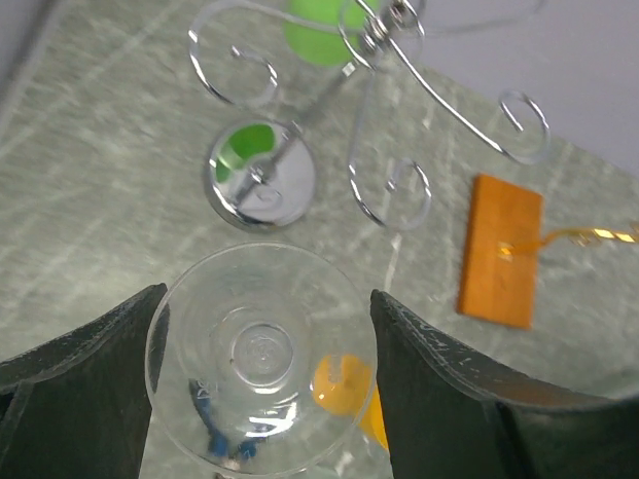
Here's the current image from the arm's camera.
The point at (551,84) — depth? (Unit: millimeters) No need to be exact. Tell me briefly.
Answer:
Around 681 millimeters.
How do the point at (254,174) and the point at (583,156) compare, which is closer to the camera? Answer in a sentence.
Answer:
The point at (254,174) is nearer the lens.
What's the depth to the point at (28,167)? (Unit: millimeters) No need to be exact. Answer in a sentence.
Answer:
I'd estimate 474 millimeters.
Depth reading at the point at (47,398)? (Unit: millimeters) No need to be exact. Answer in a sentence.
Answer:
The camera is 68 millimeters from the point at (47,398).
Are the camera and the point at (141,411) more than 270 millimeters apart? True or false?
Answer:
false
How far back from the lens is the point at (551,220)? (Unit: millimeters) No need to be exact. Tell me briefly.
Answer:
746 millimeters, roughly.
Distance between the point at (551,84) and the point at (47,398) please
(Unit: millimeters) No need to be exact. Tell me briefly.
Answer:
approx 768 millimeters
